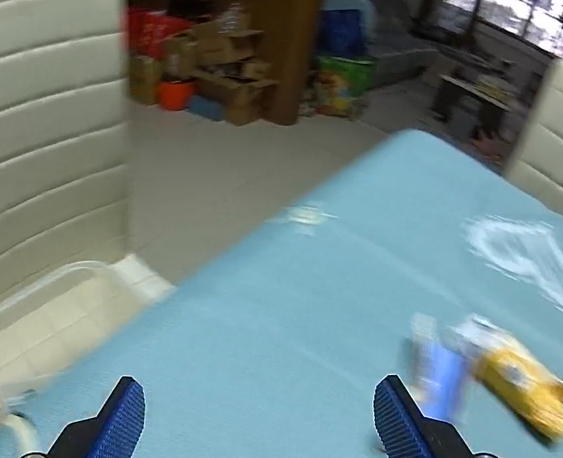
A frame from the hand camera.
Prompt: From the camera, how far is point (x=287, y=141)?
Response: Estimated at 217.9 centimeters.

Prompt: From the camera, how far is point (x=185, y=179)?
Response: Estimated at 171.8 centimeters.

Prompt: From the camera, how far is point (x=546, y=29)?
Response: Estimated at 418.0 centimeters.

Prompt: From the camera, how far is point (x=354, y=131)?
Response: Estimated at 249.0 centimeters.

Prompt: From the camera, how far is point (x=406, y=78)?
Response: Estimated at 378.5 centimeters.

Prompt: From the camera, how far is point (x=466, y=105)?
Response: Estimated at 280.0 centimeters.

